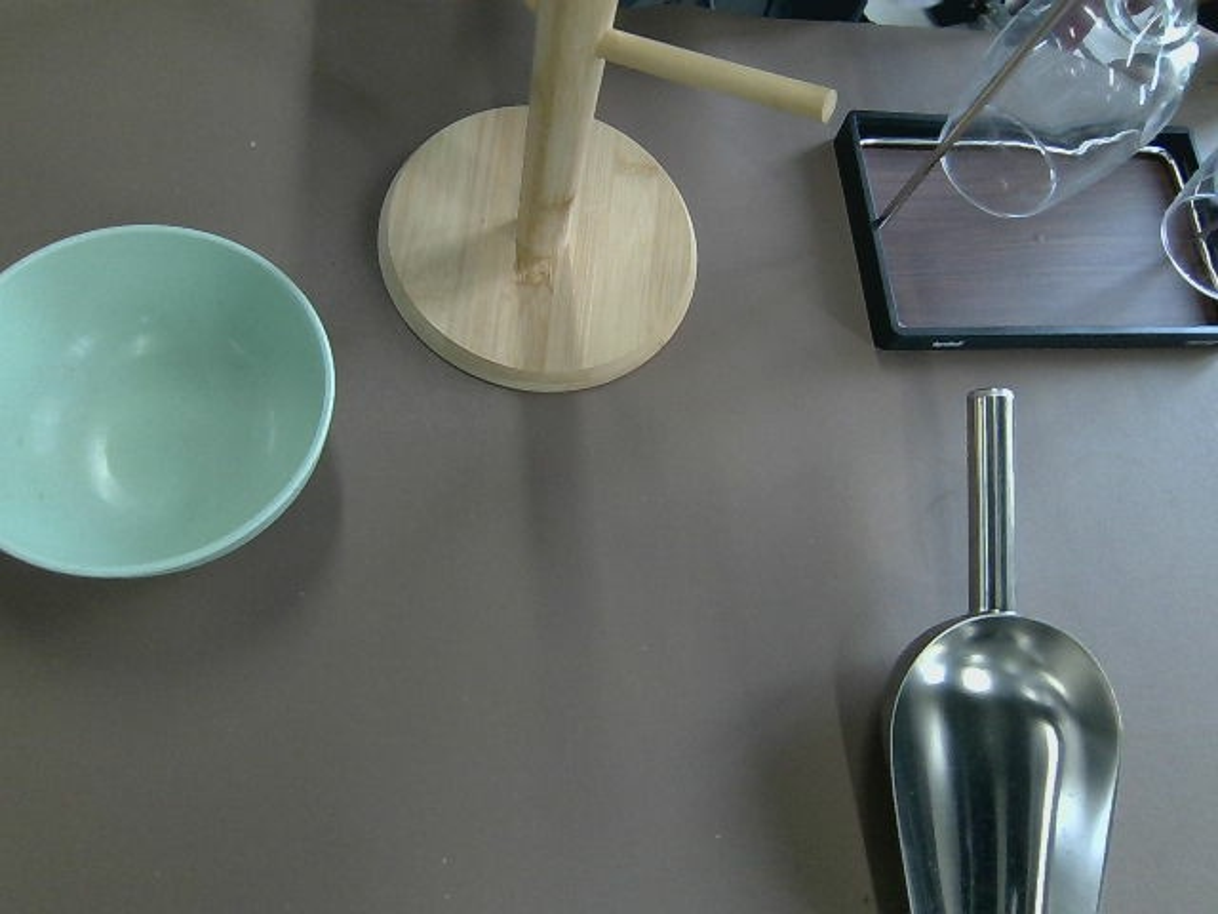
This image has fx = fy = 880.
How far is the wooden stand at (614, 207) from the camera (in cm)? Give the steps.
Real size ≈ 12.8 cm
Opposite edges: (481, 112), (695, 265)
Size in the image = √((695 - 481)² + (265 - 112)²) = 263 px
Depth = focal length × real size / size in the image = 880 × 12.8 / 263 = 42.8 cm
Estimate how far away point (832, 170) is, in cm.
46.6
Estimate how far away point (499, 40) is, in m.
0.46
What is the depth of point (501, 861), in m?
0.33
